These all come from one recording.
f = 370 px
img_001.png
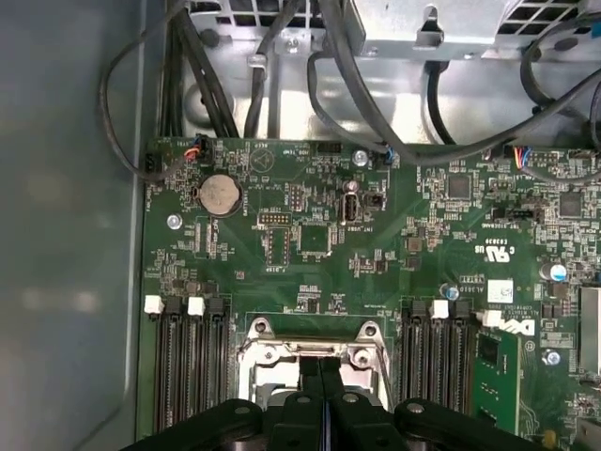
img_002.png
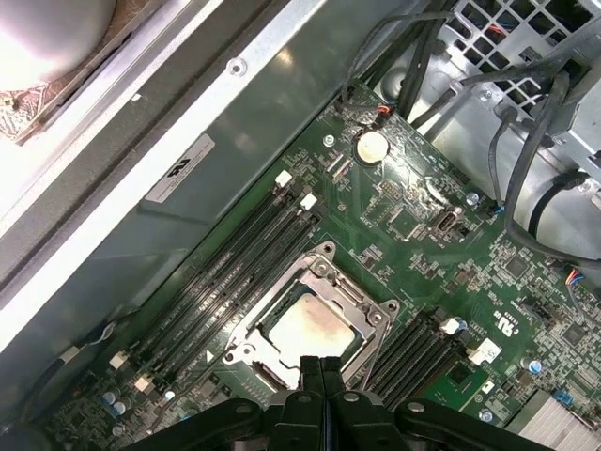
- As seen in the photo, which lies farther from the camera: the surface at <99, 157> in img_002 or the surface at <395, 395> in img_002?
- the surface at <395, 395> in img_002
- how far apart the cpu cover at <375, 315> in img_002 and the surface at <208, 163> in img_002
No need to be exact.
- 14 cm
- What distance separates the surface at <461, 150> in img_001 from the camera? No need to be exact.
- 18 cm
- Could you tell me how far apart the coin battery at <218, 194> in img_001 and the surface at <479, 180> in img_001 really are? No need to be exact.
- 13 cm
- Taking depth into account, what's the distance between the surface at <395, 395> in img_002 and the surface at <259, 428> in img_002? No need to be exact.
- 16 cm
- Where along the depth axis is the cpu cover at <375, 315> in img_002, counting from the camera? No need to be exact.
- 23 cm
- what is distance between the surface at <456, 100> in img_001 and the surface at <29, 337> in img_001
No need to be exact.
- 22 cm
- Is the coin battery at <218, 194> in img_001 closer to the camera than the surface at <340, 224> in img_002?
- yes
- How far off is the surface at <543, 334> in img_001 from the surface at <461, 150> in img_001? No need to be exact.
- 10 cm
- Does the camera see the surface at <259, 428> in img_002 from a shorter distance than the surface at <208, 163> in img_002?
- yes
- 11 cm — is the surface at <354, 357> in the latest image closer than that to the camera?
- no
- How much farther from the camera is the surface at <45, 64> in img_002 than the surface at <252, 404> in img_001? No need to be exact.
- 14 cm
